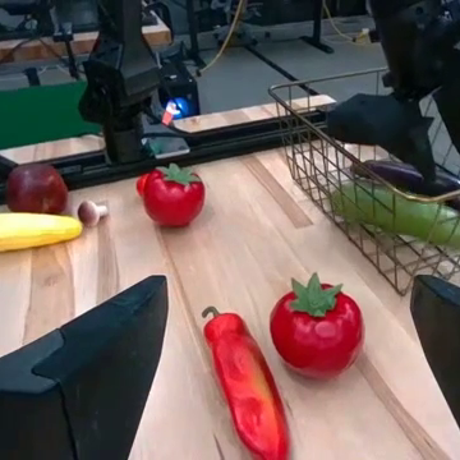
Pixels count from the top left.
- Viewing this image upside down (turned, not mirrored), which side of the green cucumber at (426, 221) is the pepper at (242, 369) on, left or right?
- Right.
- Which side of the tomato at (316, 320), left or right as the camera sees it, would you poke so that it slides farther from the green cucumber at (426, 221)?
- Right.
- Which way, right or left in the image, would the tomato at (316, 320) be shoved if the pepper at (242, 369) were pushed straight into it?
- Right.
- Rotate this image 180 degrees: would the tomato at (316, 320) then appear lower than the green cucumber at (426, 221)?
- No.
